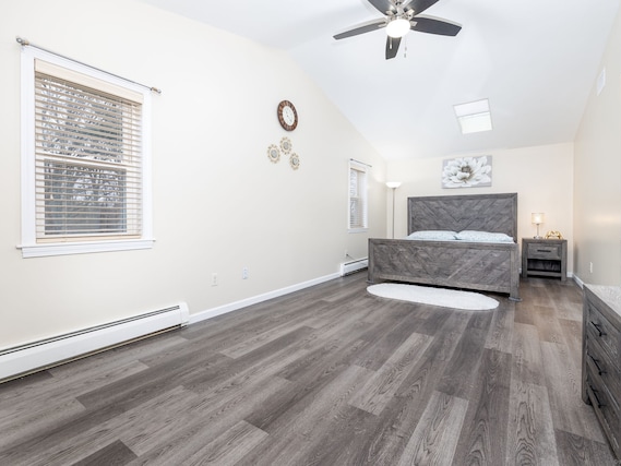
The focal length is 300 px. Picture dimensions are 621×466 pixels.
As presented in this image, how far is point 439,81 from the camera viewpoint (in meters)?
3.94

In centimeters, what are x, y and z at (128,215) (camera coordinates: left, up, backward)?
(151, 15, -252)

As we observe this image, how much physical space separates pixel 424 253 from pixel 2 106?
4.27 m

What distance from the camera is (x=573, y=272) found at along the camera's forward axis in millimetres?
4671

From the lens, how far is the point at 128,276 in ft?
8.08

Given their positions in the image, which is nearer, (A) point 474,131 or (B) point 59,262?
(B) point 59,262

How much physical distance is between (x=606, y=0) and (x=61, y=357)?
527cm

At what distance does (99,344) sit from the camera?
88.4 inches

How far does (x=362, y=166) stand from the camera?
561 cm

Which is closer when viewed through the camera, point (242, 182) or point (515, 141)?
point (242, 182)

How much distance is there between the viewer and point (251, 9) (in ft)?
9.19

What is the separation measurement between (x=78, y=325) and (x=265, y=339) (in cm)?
135

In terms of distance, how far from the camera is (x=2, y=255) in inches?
75.4

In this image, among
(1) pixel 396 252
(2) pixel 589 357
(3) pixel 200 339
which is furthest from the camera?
(1) pixel 396 252

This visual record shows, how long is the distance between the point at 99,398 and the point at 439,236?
431 centimetres

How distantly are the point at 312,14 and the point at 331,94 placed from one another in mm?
1646

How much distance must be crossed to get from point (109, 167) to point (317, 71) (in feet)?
9.82

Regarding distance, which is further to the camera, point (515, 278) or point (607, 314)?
point (515, 278)

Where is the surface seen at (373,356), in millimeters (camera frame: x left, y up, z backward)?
(-457, -883, -2098)

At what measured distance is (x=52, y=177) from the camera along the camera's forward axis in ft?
7.00

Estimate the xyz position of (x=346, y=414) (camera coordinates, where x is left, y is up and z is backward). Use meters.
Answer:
(-0.18, -0.91, -1.48)

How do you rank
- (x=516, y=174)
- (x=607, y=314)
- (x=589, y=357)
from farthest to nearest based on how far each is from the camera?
(x=516, y=174)
(x=589, y=357)
(x=607, y=314)

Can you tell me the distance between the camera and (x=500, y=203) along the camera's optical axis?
5196 millimetres
